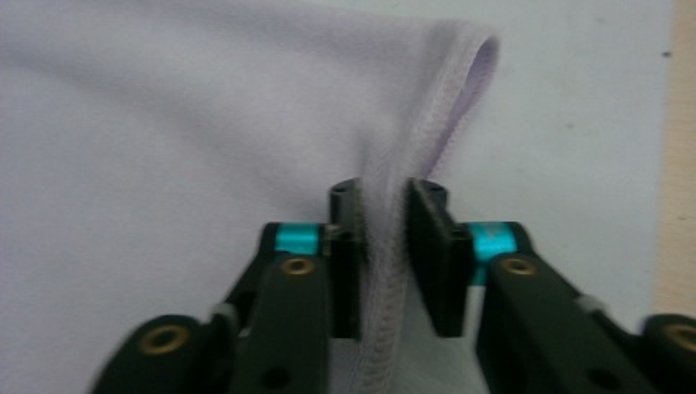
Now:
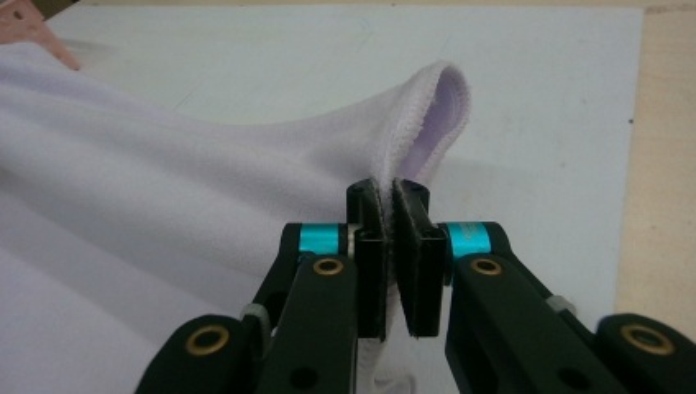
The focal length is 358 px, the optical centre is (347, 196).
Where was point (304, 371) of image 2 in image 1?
on the gripper
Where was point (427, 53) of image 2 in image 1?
out of view
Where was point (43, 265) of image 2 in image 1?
out of view
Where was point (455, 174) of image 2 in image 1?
[409, 137]
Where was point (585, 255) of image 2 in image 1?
[603, 279]
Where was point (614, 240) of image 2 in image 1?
[646, 254]
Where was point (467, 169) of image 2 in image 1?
[427, 129]
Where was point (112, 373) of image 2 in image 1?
out of view
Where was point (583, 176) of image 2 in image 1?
[599, 144]
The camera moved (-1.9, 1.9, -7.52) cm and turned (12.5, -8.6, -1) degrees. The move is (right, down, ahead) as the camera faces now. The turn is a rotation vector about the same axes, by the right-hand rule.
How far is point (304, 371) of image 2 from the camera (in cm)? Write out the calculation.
In image 1: it moves with the camera, so can't triangulate
Depth ≈ 4.8 cm
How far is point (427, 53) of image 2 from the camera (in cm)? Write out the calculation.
In image 1: out of view, so can't triangulate
Depth ≈ 27.6 cm
